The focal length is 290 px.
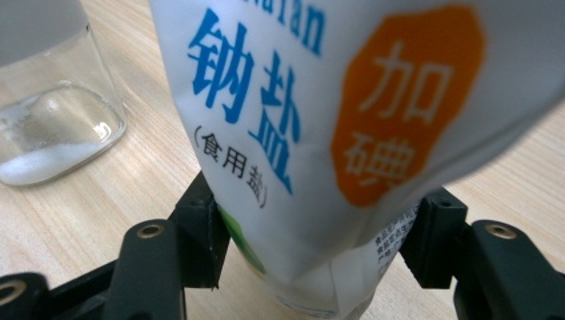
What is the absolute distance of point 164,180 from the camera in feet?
0.533

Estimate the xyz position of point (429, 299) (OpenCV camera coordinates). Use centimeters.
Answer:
(7.3, 6.9, 14.2)

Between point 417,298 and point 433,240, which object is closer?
point 433,240

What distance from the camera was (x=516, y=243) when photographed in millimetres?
62

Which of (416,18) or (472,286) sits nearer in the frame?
(416,18)

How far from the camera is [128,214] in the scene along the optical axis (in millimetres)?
148

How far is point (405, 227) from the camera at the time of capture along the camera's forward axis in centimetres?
7.6

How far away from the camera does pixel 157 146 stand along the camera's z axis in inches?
6.93

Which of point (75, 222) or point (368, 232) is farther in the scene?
point (75, 222)

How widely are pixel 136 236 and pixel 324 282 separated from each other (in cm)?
4.4

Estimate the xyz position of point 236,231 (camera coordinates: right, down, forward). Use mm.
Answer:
(-11, 18, 71)

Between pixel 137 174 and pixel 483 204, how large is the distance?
20.9 centimetres

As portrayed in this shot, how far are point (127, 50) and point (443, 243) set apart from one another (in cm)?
24.9

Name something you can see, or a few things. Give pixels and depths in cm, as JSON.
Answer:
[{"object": "salt bag", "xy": [320, 100], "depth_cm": 4.3}]

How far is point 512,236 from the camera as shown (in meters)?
0.065

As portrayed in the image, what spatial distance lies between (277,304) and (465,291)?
0.086m

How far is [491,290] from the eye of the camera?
0.055 meters

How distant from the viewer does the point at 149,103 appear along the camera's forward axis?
19.6 centimetres
